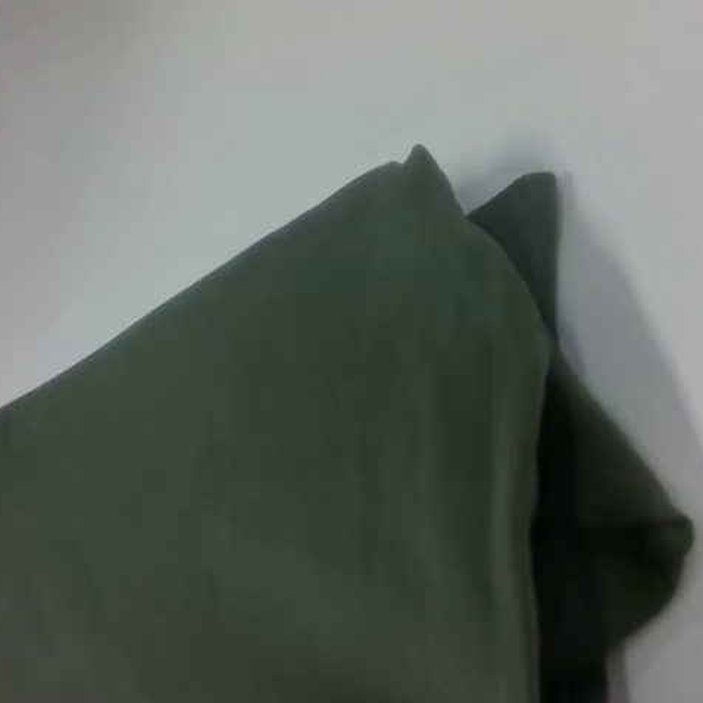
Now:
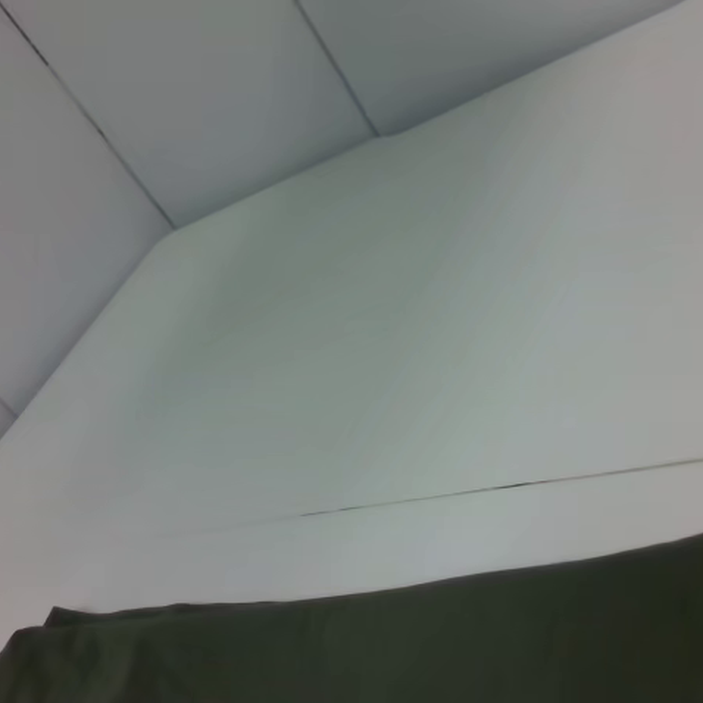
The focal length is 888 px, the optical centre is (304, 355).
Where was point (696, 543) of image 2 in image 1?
[336, 212]
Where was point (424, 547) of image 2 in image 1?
[120, 321]
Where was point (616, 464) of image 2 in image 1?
[282, 184]
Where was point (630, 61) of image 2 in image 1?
out of view
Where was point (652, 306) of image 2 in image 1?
[303, 35]
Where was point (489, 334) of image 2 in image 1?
[164, 110]
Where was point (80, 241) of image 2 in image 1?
out of view
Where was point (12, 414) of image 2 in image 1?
out of view
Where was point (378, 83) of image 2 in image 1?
out of view
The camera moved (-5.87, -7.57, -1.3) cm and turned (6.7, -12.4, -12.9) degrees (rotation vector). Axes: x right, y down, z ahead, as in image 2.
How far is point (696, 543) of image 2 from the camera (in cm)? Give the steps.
In image 1: (336, 212)
Lens distortion: small
With the camera's turn undone = (336, 212) rotated by (-6.7, 12.4, 12.9) degrees = (551, 346)
Shift in y = 346 - 543 = -197 px
Pixels from centre = 346 - 355 = -9 px
Depth = (focal length * move down - pixels from centre * move ahead) / shift = (888 * (-7.57) - (-9) * (-1.3)) / (-197) = (-6722.16 - 11.7) / (-197) = -6733.86 / (-197) = 34.2 cm
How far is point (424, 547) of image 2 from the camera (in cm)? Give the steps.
In image 1: (120, 321)
Lens distortion: small
With the camera's turn undone = (120, 321) rotated by (-6.7, 12.4, 12.9) degrees = (314, 406)
Shift in y = 406 - 547 = -141 px
Pixels from centre = 406 - 355 = 51 px
Depth = (focal length * move down - pixels from centre * move ahead) / shift = (888 * (-7.57) - 51 * (-1.3)) / (-141) = (-6722.16 - (-66.3)) / (-141) = -6655.86 / (-141) = 47.2 cm
